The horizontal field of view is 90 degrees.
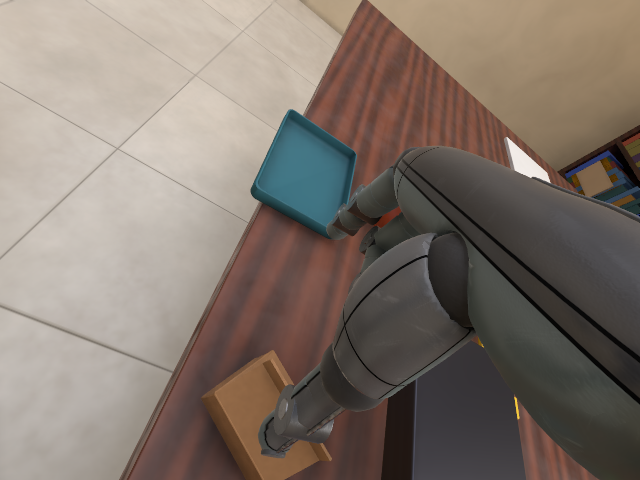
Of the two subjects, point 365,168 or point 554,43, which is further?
point 554,43

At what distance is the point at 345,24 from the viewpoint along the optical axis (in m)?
2.536

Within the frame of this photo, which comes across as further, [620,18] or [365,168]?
[620,18]

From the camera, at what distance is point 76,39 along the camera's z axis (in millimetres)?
1257

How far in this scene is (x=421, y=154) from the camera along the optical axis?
0.123m

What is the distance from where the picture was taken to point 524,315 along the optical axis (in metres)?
0.062

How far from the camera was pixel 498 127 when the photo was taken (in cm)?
111.2

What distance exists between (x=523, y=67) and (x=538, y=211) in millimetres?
3145

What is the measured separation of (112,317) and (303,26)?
2304mm

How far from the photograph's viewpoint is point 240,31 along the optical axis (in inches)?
73.77

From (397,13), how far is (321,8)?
0.582 m

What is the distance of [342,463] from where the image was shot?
0.311 metres

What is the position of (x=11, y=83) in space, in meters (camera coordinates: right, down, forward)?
(-1.005, -0.510, 1.049)

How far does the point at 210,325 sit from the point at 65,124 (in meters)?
1.180

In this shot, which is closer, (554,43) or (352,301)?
(352,301)

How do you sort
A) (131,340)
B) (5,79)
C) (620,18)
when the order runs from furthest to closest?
(620,18)
(5,79)
(131,340)

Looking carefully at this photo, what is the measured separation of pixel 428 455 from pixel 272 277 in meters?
0.220

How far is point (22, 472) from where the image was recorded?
0.693m

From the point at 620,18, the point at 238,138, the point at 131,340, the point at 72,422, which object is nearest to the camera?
the point at 72,422

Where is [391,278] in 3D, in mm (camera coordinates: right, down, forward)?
(20, 11, 90)

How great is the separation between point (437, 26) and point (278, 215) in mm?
2707

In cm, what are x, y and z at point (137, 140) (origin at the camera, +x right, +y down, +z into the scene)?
(-67.9, -37.0, 119.9)

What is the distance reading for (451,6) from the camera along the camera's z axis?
230.3 centimetres
